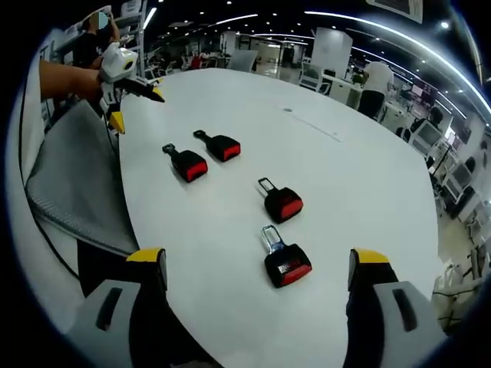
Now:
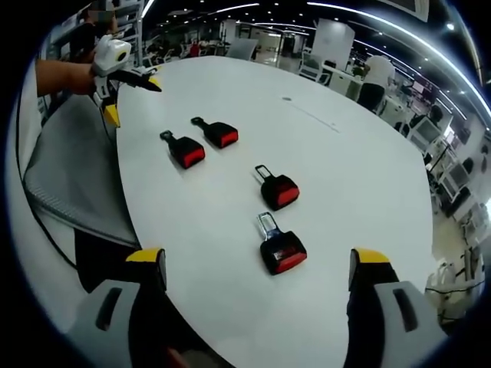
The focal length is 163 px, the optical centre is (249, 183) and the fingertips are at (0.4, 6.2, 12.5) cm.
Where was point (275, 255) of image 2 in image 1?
[279, 268]
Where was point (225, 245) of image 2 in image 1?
[229, 258]
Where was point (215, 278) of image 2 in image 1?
[220, 291]
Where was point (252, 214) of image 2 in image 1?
[255, 227]
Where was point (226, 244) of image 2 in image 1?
[230, 257]
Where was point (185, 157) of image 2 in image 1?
[188, 171]
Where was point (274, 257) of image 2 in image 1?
[279, 271]
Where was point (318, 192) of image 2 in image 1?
[321, 202]
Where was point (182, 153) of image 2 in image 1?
[185, 167]
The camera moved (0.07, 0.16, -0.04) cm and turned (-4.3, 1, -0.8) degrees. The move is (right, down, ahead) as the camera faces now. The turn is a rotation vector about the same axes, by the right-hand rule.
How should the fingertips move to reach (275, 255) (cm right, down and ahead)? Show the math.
Match in image 1: (279, 268)
Lens distortion: too large to triangulate
Depth ≈ 18.6 cm
Right of the camera ≈ 3.1 cm
Down from the camera ≈ 8.9 cm
From the fingertips = (right, down, depth) - fingertips = (3.1, 8.9, 18.6) - (0.4, 6.2, 12.5) = (2.7, 2.7, 6.1) cm
If I closed now, would that point be between the fingertips? no
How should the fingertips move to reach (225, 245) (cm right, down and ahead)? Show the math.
Match in image 1: (229, 258)
Lens distortion: small
With the camera's turn undone = (229, 258) rotated by (4.3, -1, 0.8) degrees = (226, 244)
Disparity in x = 226 - 225 = 1 px, too small to triangulate
Depth ≈ 20.7 cm
Right of the camera ≈ -3.3 cm
Down from the camera ≈ 8.4 cm
From the fingertips = (right, down, depth) - fingertips = (-3.3, 8.4, 20.7) - (0.4, 6.2, 12.5) = (-3.7, 2.2, 8.2) cm
If I closed now, would that point be between the fingertips? no
